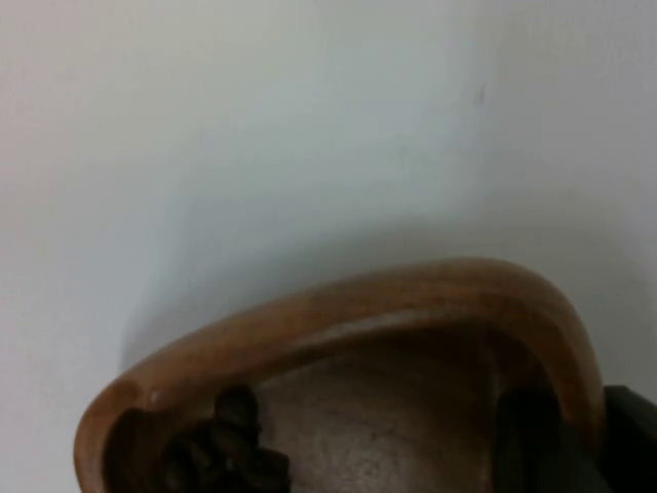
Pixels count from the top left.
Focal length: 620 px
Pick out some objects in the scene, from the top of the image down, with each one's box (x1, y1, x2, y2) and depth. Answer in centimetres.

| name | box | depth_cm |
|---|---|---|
| dark brown coffee bean | [215, 385, 259, 428] | 12.6 |
| dark brown coffee bean | [209, 423, 255, 463] | 12.6 |
| dark brown coffee bean | [239, 449, 291, 493] | 12.7 |

